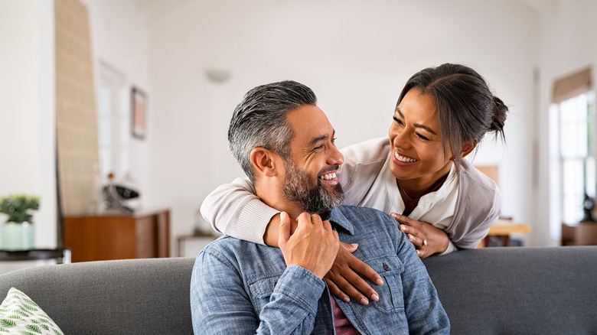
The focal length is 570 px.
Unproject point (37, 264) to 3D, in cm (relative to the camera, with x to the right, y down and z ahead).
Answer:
(-160, 59, 350)

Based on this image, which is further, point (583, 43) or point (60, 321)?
point (583, 43)

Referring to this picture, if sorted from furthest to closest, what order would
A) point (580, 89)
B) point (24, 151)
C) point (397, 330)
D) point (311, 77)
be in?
point (311, 77) → point (580, 89) → point (24, 151) → point (397, 330)

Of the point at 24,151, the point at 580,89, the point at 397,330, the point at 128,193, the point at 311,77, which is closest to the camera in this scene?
the point at 397,330

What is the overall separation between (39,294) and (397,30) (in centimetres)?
635

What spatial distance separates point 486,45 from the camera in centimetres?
720

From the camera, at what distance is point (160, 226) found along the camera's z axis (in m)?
5.43

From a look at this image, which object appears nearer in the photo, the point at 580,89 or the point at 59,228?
the point at 59,228

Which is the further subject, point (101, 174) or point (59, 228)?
point (101, 174)

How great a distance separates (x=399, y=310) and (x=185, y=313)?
58cm

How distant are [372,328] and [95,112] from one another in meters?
3.90

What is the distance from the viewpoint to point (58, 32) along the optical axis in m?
3.93

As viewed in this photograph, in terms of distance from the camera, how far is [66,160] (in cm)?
403

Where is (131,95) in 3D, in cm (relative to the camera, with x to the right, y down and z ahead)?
(-172, -74, 591)

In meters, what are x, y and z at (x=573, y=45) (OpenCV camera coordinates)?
(3.03, -1.34, 6.31)

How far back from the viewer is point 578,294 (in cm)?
180

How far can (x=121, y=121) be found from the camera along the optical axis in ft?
18.9

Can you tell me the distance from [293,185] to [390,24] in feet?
20.0

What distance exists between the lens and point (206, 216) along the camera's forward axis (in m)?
1.59

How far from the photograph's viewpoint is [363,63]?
714cm

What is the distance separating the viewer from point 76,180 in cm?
426

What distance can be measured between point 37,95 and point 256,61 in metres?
3.74

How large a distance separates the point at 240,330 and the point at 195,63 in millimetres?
5995
